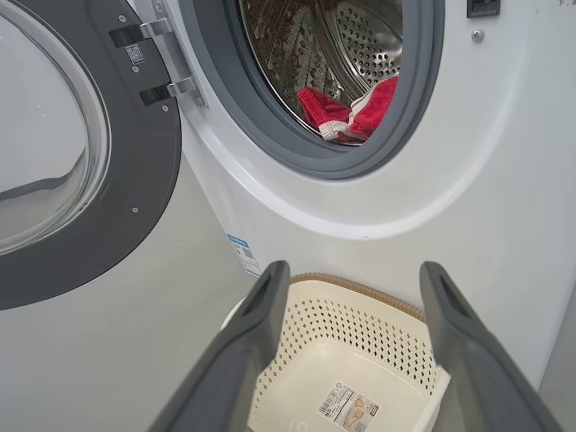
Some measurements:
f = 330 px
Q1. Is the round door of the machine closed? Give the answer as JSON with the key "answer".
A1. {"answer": "no"}

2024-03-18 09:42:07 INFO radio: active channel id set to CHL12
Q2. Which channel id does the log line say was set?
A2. The channel id was set to CHL12.

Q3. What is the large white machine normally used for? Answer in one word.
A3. Laundry

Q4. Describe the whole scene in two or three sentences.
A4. A white front-loading washing machine stands with its round door swung open, and a red and white piece of fabric lies inside the metal drum. Below the opening is a cream-coloured basket with small holes in its sides and a label on the bottom. Two dark gripper fingers reach into view from the lower edge.

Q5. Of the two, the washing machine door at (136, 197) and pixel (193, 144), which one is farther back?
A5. pixel (193, 144)

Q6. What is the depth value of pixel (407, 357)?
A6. 452 mm

